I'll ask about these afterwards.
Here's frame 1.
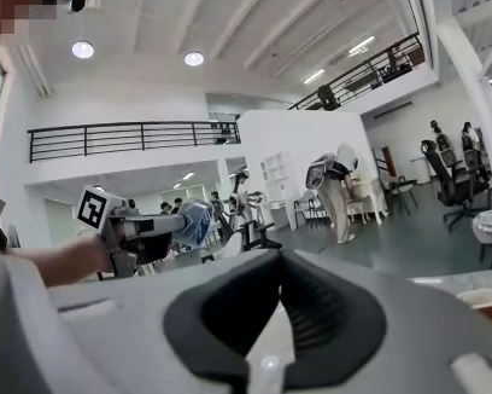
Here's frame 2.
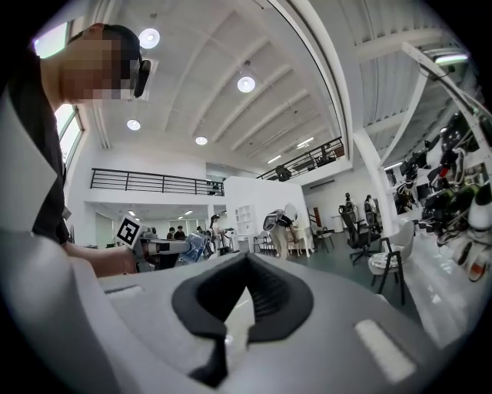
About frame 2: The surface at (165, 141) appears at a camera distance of 16.5 feet.
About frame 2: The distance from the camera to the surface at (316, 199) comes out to 16.7 feet.
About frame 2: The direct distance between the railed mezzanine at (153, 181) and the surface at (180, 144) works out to 8.5 feet.
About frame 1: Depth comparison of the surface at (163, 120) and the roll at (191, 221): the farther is the surface at (163, 120).
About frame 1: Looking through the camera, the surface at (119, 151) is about 15.3 feet away.
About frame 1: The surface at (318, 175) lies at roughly 9.1 feet from the camera.
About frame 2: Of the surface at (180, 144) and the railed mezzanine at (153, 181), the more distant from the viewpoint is the surface at (180, 144).
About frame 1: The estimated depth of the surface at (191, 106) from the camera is 18.7 feet.
